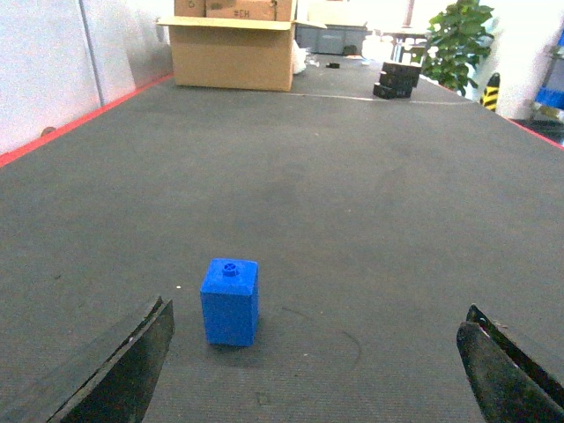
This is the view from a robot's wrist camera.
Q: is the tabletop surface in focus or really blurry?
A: mostly in focus
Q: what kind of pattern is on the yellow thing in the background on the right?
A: it has black and yellow diagonal stripes.
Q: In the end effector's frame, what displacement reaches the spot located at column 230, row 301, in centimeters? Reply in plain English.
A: 6.0 centimetres to the left, 15.1 centimetres down and 15.7 centimetres forward, relative to the hand.
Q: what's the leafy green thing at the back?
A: it looks like a plant.
